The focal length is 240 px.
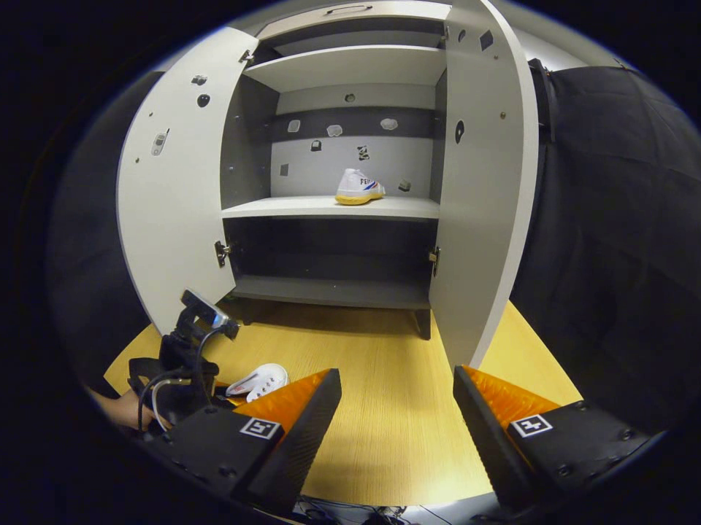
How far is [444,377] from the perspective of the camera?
38.8 centimetres

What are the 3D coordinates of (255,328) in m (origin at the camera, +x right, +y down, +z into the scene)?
(-0.258, 0.192, 0.561)

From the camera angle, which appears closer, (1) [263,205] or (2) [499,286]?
(2) [499,286]

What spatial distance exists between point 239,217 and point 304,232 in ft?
0.781

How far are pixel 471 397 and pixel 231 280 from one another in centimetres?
55.1

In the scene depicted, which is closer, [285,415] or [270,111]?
[285,415]

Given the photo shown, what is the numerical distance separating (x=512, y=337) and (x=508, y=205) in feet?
1.643

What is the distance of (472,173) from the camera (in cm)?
22.5

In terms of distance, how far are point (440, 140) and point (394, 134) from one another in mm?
180

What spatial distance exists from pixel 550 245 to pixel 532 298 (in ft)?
0.974

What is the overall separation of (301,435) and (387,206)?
40.9cm

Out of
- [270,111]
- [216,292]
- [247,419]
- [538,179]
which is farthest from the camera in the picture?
[538,179]

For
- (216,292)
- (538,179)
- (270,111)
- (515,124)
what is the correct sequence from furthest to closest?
(538,179) → (270,111) → (216,292) → (515,124)

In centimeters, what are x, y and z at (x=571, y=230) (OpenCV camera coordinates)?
(82.9, -15.6, 58.0)

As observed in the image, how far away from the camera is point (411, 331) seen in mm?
540

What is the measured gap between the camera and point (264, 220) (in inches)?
27.05

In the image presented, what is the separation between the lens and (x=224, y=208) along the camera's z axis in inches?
18.84

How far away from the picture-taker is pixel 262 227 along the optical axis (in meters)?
0.678

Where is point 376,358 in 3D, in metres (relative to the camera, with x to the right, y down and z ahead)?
(0.049, 0.235, 0.462)

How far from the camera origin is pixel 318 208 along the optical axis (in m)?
0.416

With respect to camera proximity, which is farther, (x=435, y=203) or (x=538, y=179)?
(x=538, y=179)

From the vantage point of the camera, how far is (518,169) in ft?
0.425

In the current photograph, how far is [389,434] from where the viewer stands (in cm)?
27.9
